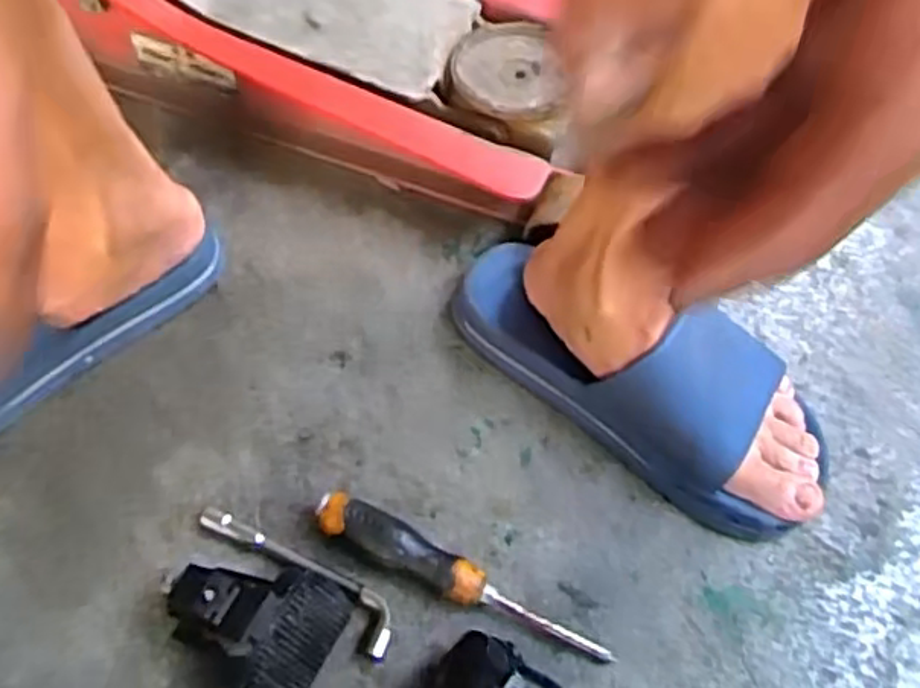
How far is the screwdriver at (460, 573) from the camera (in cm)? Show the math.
Edge pixels: (320, 499), (605, 663)
Actual size across the view ≈ 19.9 cm
Size in the image = sqrt((605 - 320)^2 + (663 - 499)^2) = 329 px
Focal length ≈ 880 px
Distance from the camera = focal length * actual size / size in the image = 880 * 19.9 / 329 = 53.2 cm
